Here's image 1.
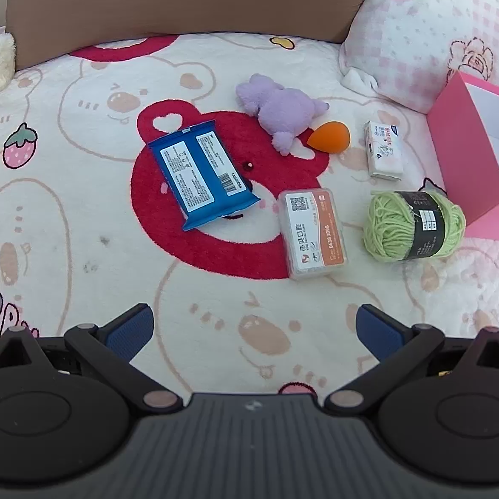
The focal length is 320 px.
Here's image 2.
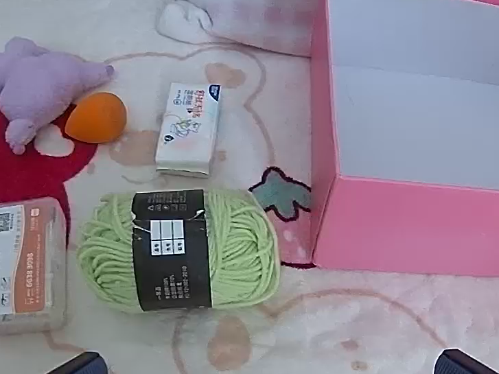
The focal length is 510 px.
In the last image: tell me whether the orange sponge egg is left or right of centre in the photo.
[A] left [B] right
[A] left
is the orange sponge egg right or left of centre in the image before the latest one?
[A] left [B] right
[B] right
